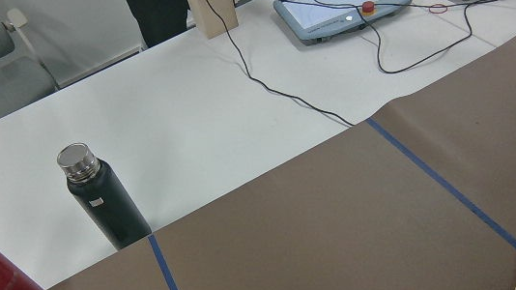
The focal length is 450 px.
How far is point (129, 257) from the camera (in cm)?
66.7
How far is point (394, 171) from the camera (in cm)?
66.6
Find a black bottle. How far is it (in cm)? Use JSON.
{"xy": [94, 183], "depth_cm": 65.8}
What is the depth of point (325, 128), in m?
0.90
